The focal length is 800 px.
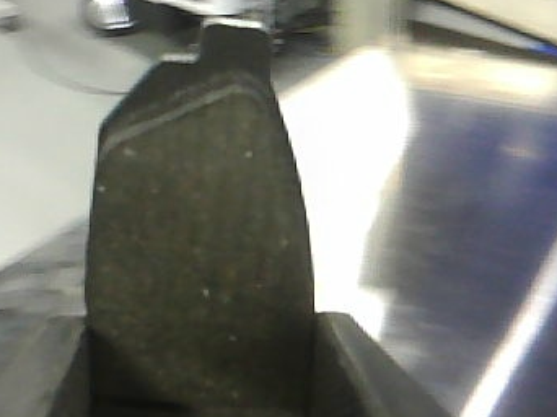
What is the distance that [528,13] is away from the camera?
26.72 inches

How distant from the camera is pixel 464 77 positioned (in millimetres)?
616

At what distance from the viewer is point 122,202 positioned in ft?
0.373

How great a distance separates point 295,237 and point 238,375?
2.2 cm

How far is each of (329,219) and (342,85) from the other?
6.30 inches

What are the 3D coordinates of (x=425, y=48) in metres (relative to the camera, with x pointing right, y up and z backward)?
(0.117, 0.129, -0.655)

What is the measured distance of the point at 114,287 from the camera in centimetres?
11.4

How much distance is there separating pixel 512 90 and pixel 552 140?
0.219 ft

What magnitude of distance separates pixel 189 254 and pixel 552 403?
31.0 cm

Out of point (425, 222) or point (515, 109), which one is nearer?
point (425, 222)

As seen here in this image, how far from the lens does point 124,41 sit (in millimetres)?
2594

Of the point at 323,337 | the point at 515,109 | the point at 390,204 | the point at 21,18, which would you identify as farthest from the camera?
the point at 21,18

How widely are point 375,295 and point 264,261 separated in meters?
0.331

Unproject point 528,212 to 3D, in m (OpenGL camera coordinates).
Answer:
(0.144, -0.002, -0.488)

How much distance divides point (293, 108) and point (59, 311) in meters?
0.236

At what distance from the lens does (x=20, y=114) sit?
7.445ft

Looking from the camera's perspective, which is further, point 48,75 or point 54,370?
point 48,75

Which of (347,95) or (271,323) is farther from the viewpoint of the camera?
(347,95)

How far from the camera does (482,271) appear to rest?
17.72 inches

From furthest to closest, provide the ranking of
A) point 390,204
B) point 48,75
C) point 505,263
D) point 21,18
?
point 21,18, point 48,75, point 390,204, point 505,263

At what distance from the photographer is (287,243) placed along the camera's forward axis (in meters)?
0.117

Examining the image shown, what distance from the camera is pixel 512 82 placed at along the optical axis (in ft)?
1.990

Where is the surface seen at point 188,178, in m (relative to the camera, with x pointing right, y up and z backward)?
(-0.013, 0.004, -0.114)
